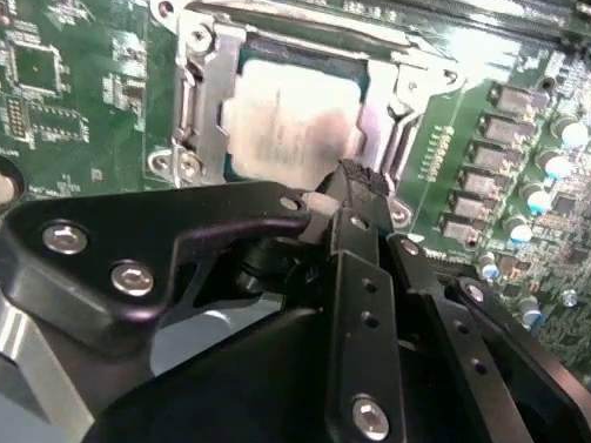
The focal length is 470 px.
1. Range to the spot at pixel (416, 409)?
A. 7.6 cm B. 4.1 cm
A
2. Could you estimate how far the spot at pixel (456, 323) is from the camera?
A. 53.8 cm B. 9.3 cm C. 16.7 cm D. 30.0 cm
B
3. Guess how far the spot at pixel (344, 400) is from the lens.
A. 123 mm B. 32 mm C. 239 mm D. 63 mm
D
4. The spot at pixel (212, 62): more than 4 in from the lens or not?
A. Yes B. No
A
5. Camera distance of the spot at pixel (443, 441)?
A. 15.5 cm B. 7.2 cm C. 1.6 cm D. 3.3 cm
B
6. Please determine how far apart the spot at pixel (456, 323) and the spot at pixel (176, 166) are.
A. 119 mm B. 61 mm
A
